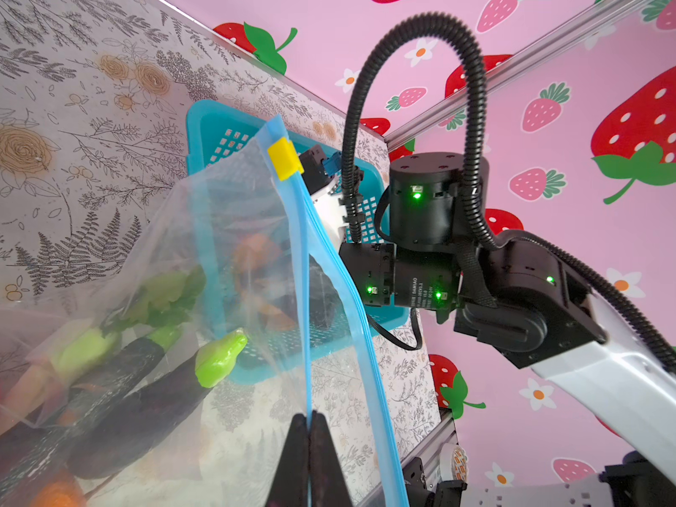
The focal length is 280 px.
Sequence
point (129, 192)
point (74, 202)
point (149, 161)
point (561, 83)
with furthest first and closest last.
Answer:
point (561, 83) > point (149, 161) > point (129, 192) > point (74, 202)

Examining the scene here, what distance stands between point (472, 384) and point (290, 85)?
2.537 feet

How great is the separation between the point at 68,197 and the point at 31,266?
0.229ft

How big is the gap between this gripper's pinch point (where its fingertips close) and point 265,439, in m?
0.306

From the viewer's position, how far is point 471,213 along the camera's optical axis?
8.15 inches

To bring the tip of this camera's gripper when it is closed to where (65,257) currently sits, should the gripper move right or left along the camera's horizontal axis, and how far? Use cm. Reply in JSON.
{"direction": "left", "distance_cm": 24.6}

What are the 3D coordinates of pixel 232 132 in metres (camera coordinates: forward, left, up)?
(0.318, 0.122, 0.128)

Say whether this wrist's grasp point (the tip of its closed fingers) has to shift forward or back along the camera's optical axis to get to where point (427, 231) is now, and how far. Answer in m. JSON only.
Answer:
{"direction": "forward", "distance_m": 0.135}

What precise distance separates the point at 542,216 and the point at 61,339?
0.828 m

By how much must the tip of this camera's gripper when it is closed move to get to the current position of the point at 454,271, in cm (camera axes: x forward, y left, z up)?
(15.8, -10.6, 4.0)

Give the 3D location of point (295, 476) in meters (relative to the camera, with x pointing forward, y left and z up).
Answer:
(0.065, 0.010, -0.050)

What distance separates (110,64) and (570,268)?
1.668 ft

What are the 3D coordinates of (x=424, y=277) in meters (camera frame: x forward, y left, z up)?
(0.253, -0.072, -0.021)

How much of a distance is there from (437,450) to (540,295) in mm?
613

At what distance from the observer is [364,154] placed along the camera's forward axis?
73.4 centimetres

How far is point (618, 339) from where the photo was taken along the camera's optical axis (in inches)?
8.71

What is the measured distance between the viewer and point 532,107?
0.691 meters

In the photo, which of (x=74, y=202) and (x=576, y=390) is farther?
(x=74, y=202)

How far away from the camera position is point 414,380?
66.2cm

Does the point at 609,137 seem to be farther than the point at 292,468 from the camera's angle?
Yes

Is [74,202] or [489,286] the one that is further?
[74,202]

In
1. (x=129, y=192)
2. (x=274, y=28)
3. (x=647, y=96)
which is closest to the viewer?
(x=129, y=192)

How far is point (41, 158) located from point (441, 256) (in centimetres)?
37.8

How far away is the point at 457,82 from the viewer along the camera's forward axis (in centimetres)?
73.6

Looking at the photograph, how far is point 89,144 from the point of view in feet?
0.908

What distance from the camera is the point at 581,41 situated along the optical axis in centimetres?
64.7

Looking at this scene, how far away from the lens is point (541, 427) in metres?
0.651
